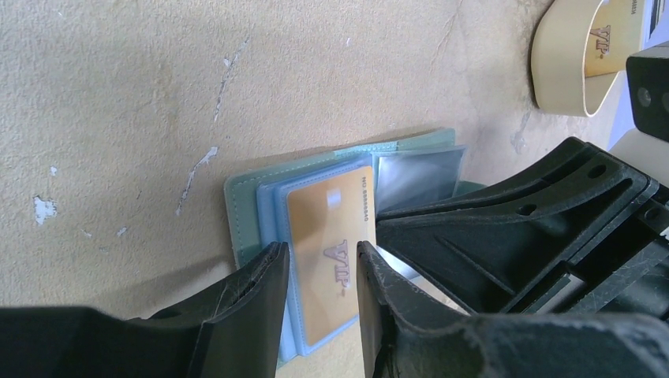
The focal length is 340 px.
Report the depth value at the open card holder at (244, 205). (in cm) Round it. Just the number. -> 14
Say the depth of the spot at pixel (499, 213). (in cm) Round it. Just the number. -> 17
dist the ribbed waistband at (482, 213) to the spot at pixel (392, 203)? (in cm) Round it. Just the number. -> Not in frame.
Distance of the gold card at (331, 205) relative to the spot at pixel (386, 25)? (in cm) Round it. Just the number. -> 10
